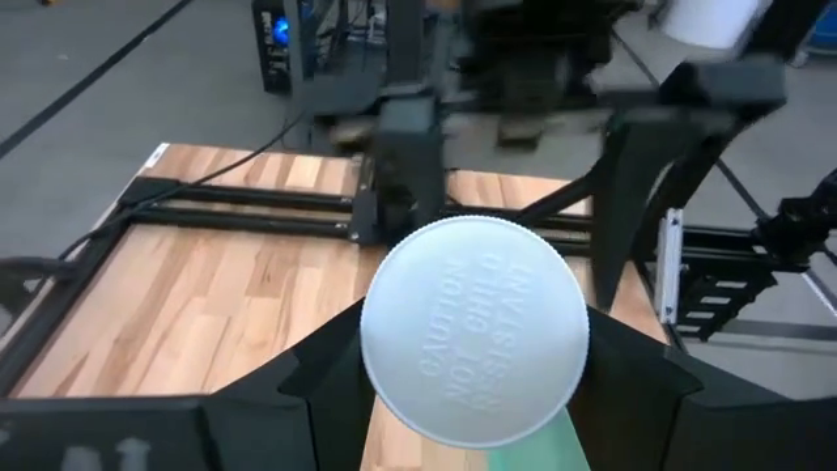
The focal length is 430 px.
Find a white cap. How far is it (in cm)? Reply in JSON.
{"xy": [475, 327], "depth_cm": 8.2}
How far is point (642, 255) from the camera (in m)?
0.644
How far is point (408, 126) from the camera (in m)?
0.171
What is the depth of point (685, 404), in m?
0.056
